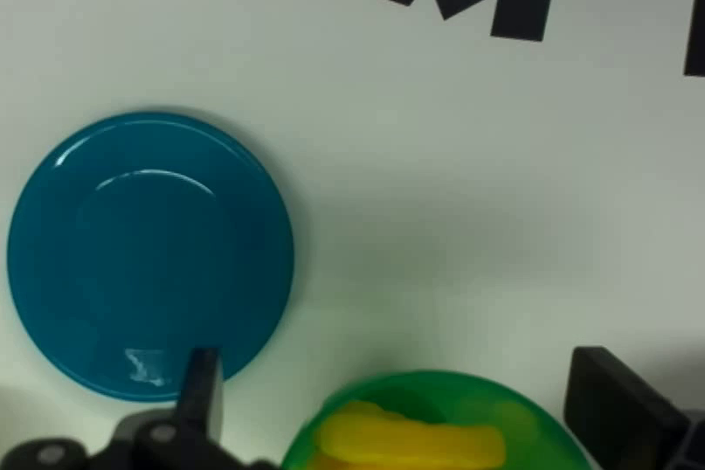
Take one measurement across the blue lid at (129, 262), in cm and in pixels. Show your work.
True span ≈ 9.7 cm
Edges: (16, 309), (282, 201)
Span in pixels = √((282 - 16)² + (309 - 201)²) = 287 px
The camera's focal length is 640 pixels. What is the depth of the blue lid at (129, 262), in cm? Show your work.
Depth = focal length × true span / span in pixels = 640 × 9.7 / 287 = 21.6 cm
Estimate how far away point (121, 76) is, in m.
0.228
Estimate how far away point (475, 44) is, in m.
0.222
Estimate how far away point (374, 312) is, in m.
0.222
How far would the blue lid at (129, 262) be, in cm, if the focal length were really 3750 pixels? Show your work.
Depth = focal length × true span / span in pixels = 3750 × 9.7 / 287 = 126.7 cm
